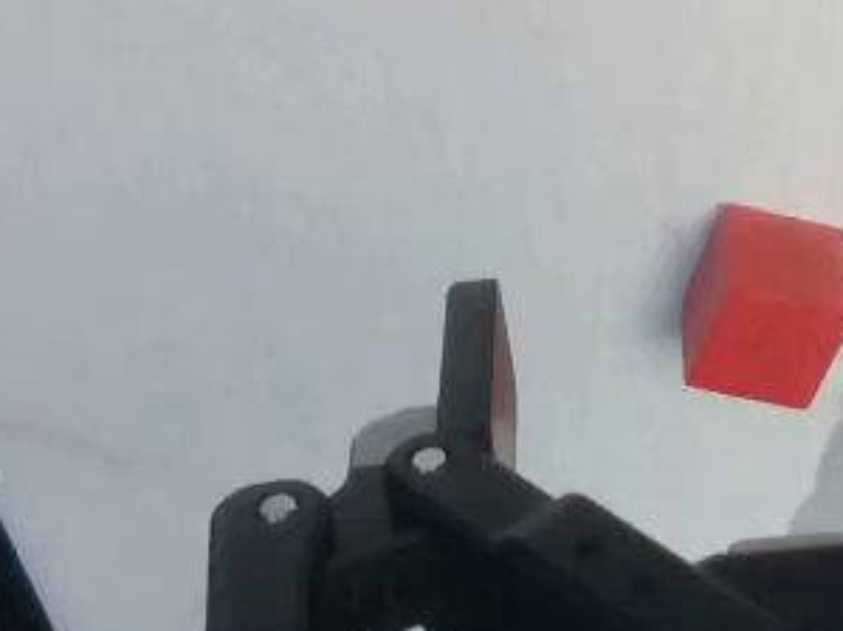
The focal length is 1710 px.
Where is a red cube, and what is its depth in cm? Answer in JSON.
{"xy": [765, 308], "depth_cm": 59.8}
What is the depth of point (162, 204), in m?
0.633
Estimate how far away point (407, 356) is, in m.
0.685
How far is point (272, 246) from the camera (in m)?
0.646
